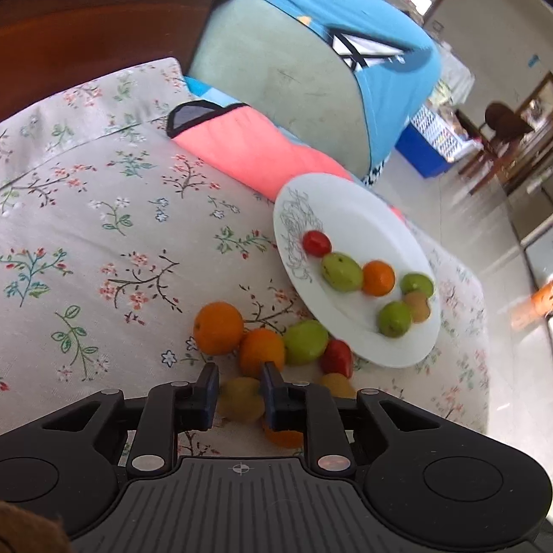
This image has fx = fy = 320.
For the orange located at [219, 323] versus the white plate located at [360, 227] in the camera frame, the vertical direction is down.
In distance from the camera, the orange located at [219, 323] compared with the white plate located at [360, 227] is closer.
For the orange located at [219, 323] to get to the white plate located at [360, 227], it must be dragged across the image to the right.
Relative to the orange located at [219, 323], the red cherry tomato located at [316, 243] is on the right in the image.
